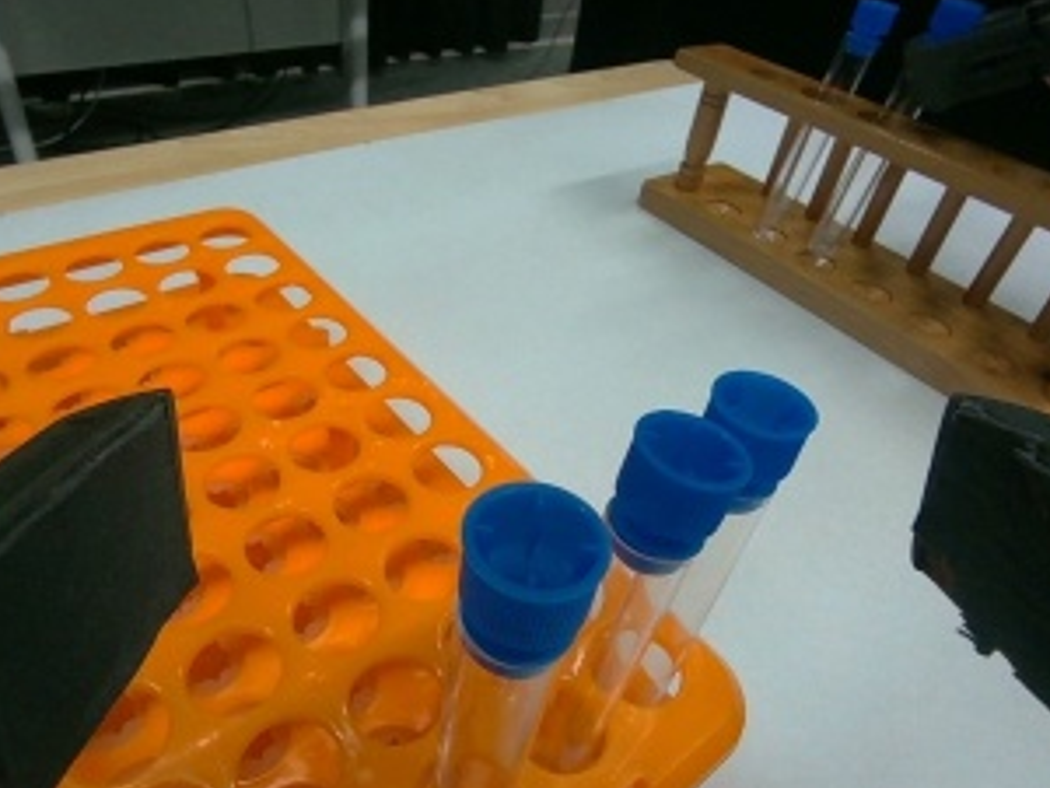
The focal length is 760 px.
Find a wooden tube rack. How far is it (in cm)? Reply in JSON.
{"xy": [929, 323], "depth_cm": 33.9}
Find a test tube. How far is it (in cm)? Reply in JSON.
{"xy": [533, 565], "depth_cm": 8.3}
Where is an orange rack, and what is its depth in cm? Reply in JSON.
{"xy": [271, 716], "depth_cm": 14.0}
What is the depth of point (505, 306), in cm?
33.9
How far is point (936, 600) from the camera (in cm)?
23.8
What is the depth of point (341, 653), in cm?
15.2
